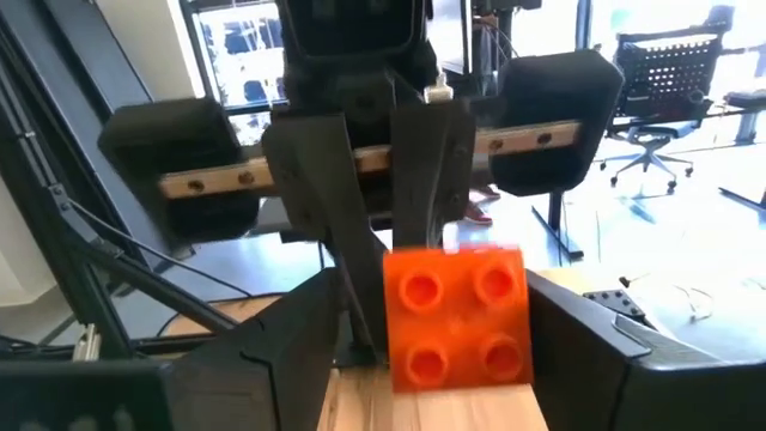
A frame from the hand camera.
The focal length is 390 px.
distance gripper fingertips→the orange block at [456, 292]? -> 0.8 in
